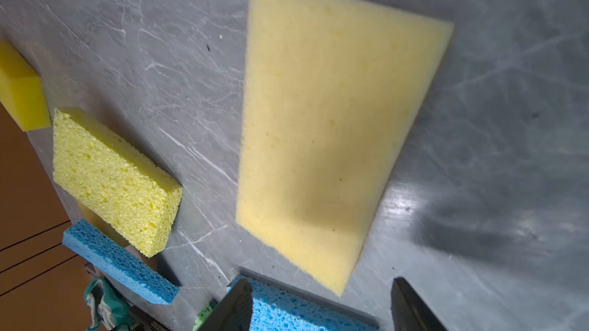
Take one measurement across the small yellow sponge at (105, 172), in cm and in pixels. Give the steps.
Physical span ≈ 12.6 cm
Opposite edges: (53, 129), (171, 226)
Span in the image = √((171 − 53)² + (226 − 129)²) = 153 px
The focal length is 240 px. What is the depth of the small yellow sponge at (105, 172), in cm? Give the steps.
Distance = focal length × physical span ÷ span in the image = 240 × 12.6 ÷ 153 = 19.8 cm
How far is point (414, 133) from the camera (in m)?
0.094
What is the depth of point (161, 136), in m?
0.191
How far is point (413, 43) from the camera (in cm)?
6.7
